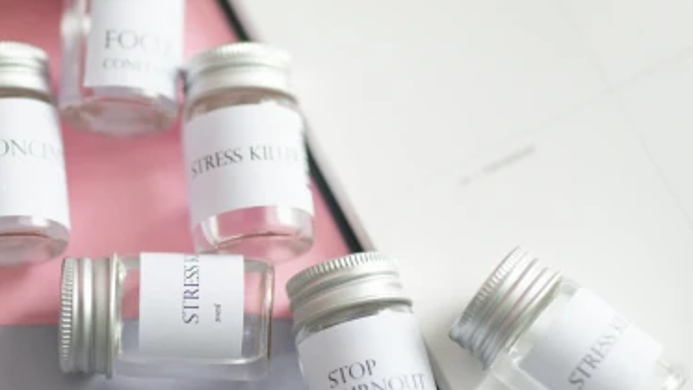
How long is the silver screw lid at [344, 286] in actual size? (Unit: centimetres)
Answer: 2.5 cm
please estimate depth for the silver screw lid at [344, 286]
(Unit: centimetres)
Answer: 44.8 cm
